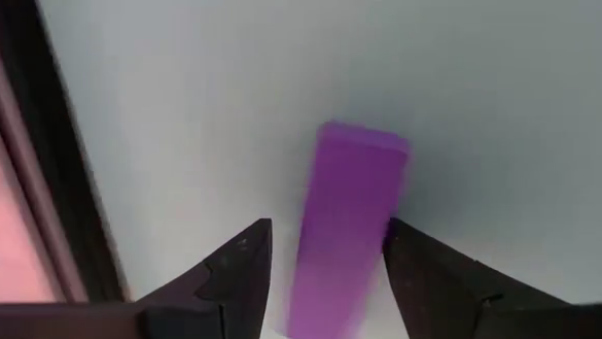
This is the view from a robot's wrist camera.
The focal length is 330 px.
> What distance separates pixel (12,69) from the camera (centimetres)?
10.7 centimetres, roughly.
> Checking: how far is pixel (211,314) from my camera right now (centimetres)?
Estimated at 5.1 centimetres.
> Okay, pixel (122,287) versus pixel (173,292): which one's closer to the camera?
Pixel (173,292).
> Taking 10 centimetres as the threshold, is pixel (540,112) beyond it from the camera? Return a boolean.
false
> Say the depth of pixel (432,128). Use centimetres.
I'd estimate 8.4 centimetres.
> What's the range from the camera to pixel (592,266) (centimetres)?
8.5 centimetres, roughly.
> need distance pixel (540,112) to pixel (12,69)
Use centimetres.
I'd say 15.2 centimetres.
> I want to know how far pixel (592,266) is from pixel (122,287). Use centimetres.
Looks like 16.6 centimetres.
